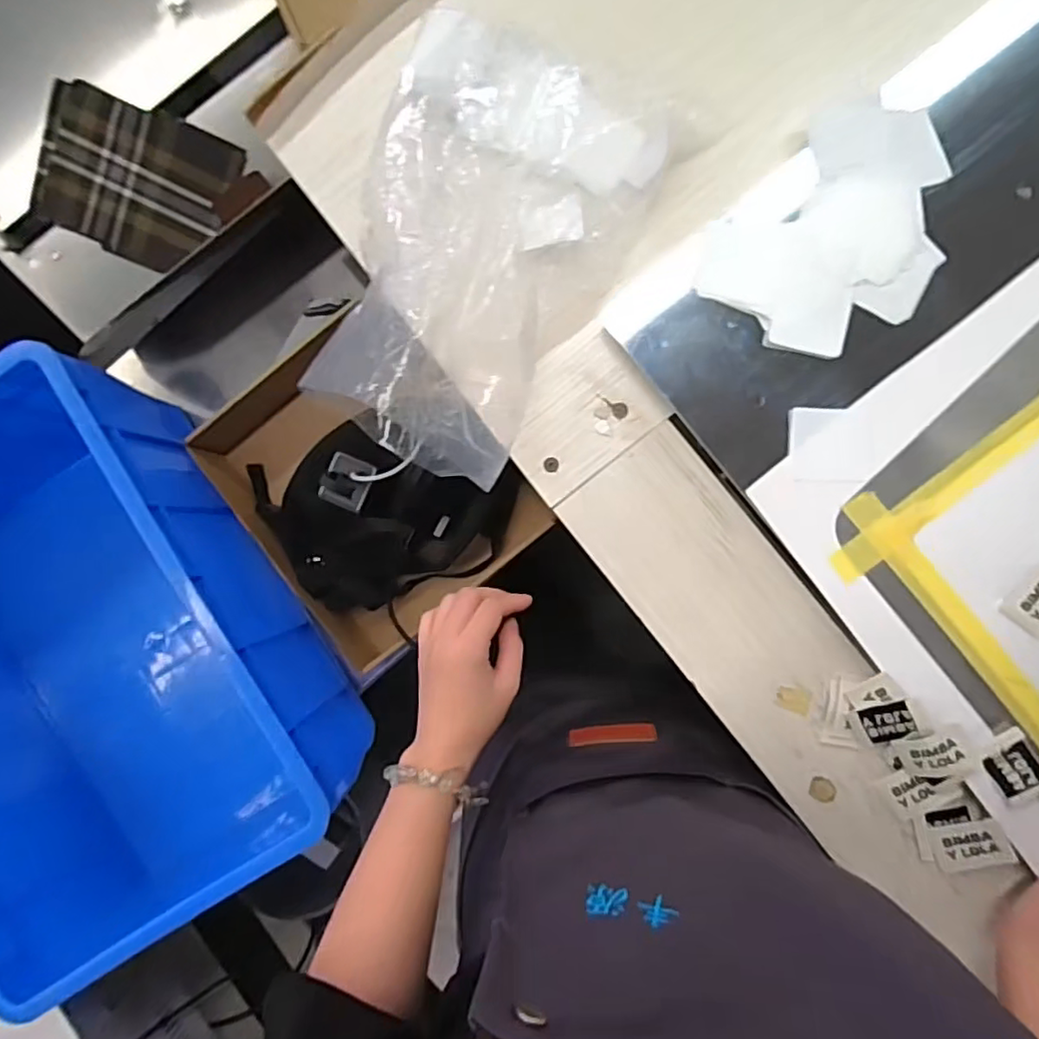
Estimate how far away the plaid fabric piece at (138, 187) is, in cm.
70.1
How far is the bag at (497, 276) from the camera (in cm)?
46.2
